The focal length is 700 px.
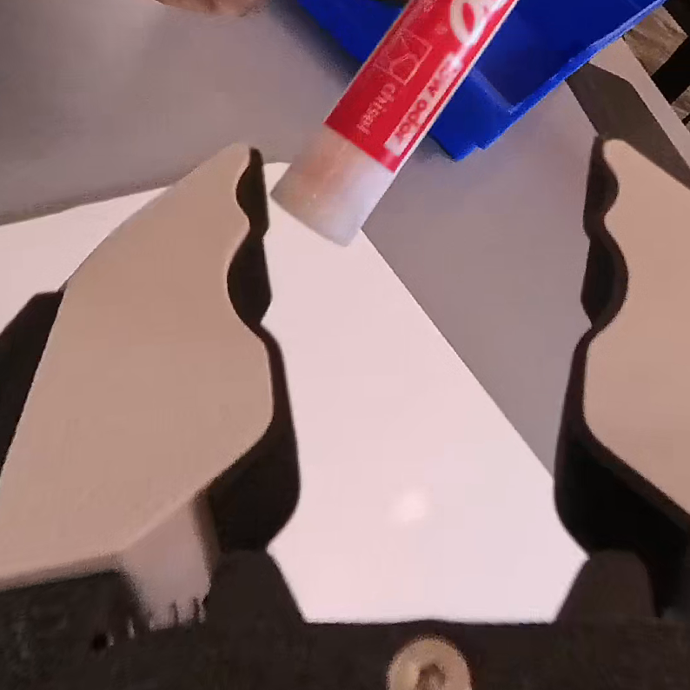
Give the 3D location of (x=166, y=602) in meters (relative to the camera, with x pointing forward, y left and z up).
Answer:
(0.075, 0.016, -0.022)

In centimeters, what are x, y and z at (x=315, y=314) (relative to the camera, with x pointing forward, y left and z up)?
(26.6, 0.9, 1.5)

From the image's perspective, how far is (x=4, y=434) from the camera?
8.0 cm

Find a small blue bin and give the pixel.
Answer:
(552,44)

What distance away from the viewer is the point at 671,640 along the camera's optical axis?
0.055m

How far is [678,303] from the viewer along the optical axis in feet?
0.278

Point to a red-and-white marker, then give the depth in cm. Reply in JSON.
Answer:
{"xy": [461, 8], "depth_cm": 11.3}

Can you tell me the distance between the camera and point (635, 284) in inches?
3.45

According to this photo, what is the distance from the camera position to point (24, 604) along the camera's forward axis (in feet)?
0.223

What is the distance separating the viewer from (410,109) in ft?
0.381

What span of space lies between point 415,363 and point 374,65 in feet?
0.570

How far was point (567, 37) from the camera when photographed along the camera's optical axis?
0.546 metres

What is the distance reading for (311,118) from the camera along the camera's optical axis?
0.328 metres
